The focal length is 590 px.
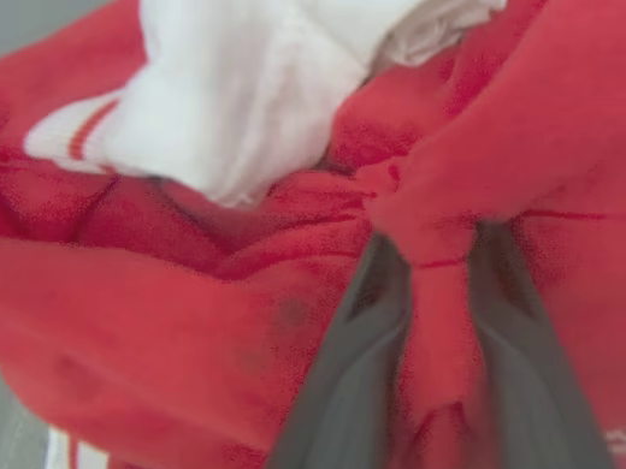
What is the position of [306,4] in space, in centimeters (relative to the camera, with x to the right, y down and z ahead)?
(-0.1, -4.7, 12.0)

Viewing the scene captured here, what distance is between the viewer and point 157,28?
4.77 inches

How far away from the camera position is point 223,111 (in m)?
0.121

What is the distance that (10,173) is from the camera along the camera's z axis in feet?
0.500

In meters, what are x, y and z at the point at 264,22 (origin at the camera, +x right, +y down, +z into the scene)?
(-0.010, -0.043, 0.121)

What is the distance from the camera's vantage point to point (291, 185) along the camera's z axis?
0.423ft

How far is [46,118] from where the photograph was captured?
14.6 centimetres

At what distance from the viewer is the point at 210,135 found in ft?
0.395

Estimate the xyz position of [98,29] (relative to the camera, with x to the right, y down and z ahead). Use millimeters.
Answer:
(-50, -49, 153)

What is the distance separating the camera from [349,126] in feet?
0.405

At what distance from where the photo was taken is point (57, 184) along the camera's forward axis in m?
0.151

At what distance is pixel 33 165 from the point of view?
0.150m
